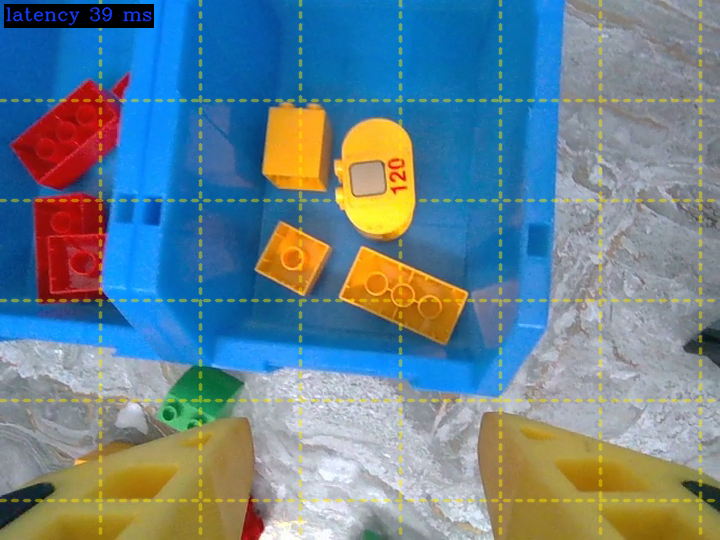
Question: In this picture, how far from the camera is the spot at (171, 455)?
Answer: Looking through the camera, the spot at (171, 455) is about 7.3 cm away.

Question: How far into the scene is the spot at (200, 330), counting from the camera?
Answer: Relative to the camera, the spot at (200, 330) sits at a depth of 20.4 cm.

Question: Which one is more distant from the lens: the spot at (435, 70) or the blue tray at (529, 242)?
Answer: Between the spot at (435, 70) and the blue tray at (529, 242), the more distant from the lens is the spot at (435, 70).

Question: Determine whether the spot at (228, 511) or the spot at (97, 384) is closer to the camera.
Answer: The spot at (228, 511) and the spot at (97, 384) differ in depth, and the closer of them is the spot at (228, 511).

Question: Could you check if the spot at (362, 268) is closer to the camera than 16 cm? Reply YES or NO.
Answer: NO.

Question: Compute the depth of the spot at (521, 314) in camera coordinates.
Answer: The scene depth at the spot at (521, 314) is 15.2 cm.

